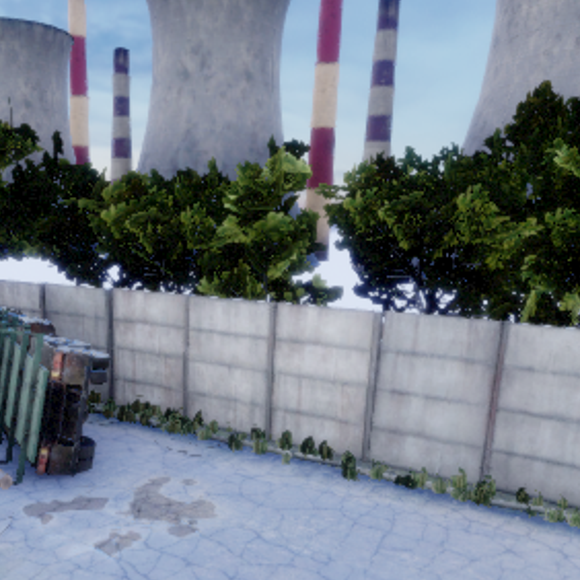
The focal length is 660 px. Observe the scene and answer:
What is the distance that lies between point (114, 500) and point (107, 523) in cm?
110

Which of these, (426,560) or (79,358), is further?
(79,358)

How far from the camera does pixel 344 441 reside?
16.7 meters

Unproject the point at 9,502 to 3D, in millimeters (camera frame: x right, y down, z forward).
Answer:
(-5722, 4353, 12271)

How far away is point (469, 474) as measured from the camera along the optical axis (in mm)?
15336

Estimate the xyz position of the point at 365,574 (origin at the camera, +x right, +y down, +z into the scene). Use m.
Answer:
(1.24, 4.79, 10.69)

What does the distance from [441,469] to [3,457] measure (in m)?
10.5

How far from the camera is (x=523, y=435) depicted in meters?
14.8

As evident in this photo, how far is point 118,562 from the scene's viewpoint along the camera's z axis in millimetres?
10295

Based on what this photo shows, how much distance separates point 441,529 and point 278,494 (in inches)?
131

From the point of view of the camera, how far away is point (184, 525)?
470 inches

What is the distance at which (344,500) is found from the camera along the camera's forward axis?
544 inches

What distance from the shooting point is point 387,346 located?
16.3 metres

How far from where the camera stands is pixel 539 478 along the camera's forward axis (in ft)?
48.2

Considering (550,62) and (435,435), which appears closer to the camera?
(435,435)

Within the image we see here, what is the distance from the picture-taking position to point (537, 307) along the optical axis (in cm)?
1797

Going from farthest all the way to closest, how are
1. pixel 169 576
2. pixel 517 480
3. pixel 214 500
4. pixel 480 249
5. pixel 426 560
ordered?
pixel 480 249, pixel 517 480, pixel 214 500, pixel 426 560, pixel 169 576

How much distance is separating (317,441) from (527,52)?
266 feet

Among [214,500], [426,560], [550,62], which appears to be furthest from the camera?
[550,62]

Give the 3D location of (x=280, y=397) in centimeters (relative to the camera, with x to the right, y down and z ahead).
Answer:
(-30, 296, 1741)

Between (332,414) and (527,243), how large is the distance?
6124 mm

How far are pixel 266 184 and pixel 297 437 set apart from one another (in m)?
7.20
